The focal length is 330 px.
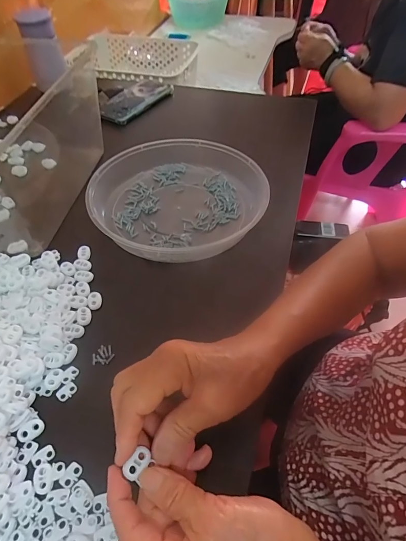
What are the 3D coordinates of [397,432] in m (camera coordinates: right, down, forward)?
(0.139, 0.118, 0.233)

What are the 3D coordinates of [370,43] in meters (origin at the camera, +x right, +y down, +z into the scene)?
(0.466, -0.626, 1.019)

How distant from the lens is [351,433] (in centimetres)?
29.6

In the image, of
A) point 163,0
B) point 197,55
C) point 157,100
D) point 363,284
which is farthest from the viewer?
point 163,0

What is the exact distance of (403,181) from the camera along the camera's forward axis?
1080mm

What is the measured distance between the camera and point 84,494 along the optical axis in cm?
24.2

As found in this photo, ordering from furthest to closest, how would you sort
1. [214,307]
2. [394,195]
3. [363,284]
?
[394,195] → [214,307] → [363,284]

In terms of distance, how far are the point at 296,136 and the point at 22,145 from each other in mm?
549

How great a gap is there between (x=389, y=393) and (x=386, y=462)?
0.05 m

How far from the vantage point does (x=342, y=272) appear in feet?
1.06

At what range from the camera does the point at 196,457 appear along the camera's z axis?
24.3 centimetres

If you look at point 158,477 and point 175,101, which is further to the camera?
point 175,101

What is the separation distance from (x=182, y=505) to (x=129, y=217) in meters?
0.36

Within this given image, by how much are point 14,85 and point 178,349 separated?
80.9 centimetres

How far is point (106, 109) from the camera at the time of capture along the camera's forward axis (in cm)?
65.9

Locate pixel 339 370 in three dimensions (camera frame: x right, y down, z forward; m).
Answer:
(0.156, 0.118, 0.379)

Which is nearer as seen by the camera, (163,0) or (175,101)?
(175,101)

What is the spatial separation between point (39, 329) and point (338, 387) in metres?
0.33

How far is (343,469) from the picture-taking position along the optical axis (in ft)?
0.94

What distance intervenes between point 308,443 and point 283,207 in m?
0.31

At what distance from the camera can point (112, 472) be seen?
210 mm

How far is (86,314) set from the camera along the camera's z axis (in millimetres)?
352

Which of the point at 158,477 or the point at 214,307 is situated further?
the point at 214,307
